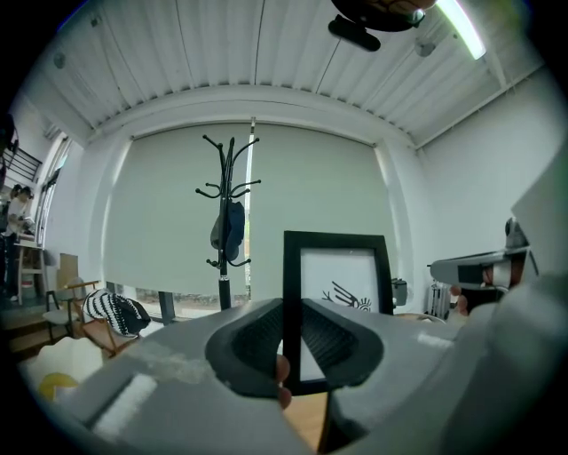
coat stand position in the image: (224, 238)
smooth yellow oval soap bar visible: no
